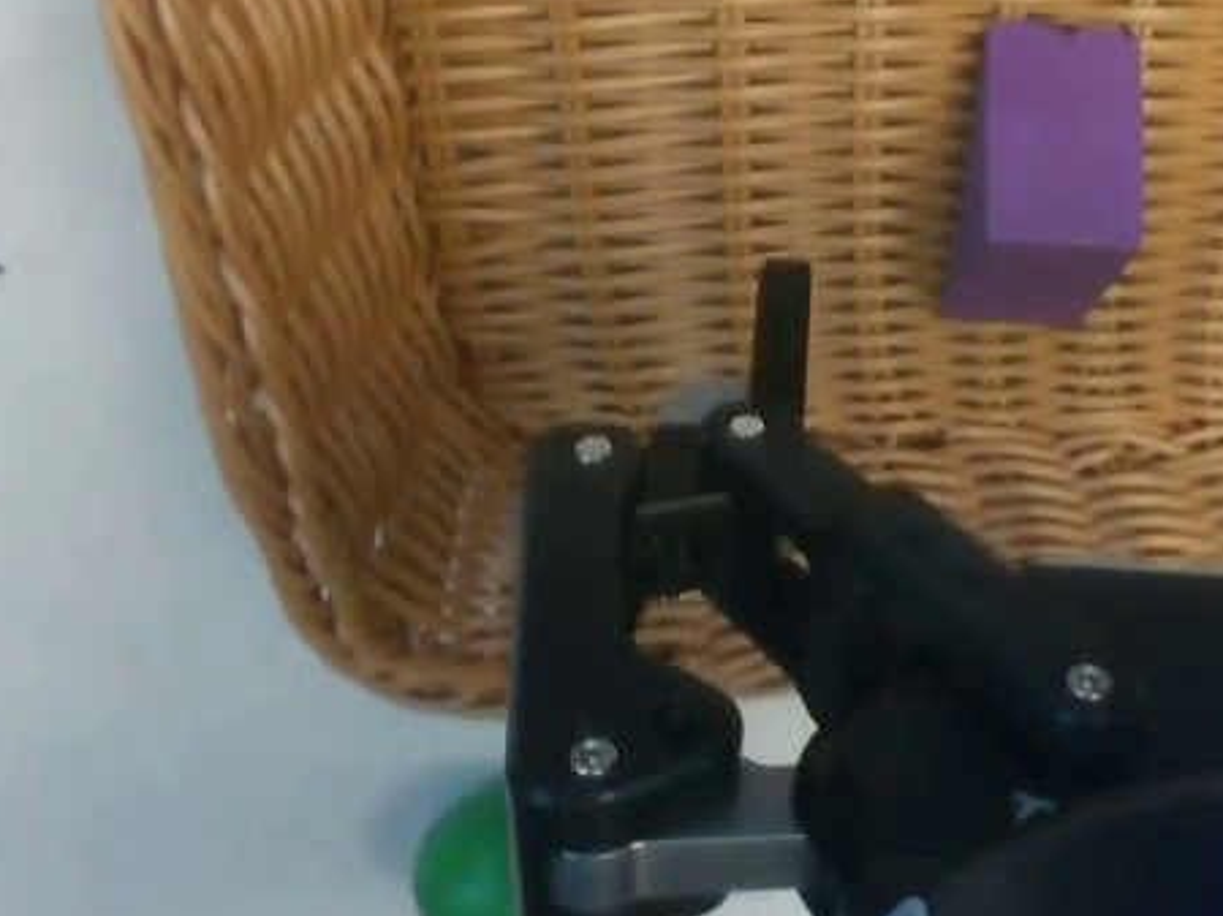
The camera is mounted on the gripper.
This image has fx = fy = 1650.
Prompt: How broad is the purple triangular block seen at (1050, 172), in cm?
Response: Roughly 3 cm.

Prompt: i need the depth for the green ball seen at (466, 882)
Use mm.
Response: Looks like 379 mm.

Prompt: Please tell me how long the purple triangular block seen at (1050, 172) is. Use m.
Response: I'd put the purple triangular block seen at (1050, 172) at 0.06 m.

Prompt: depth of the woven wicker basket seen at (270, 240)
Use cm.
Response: I'd estimate 27 cm.

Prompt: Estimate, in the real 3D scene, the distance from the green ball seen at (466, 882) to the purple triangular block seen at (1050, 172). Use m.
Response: About 0.21 m apart.

